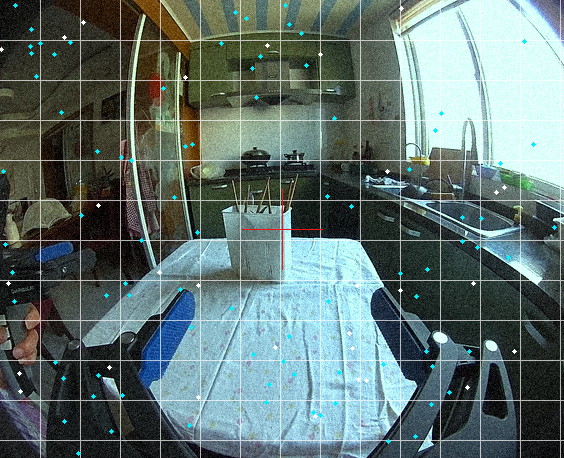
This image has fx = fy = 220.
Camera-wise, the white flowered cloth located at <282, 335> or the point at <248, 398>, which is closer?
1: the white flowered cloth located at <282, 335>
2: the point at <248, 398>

2

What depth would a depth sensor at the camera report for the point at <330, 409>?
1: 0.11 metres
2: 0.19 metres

2

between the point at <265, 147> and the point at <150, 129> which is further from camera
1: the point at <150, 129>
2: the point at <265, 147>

2

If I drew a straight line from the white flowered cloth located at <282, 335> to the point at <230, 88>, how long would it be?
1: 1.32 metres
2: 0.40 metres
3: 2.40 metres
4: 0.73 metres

3

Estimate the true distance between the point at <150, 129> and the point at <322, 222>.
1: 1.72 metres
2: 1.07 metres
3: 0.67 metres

1

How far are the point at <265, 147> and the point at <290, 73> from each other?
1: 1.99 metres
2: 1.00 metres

2

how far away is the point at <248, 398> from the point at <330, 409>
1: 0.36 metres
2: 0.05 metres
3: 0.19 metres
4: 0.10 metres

4

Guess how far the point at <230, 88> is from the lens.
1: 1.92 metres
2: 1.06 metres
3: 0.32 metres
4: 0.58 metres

1

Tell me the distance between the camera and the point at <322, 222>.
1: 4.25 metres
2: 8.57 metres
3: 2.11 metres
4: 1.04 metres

3

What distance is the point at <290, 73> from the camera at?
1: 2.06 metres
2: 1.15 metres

1

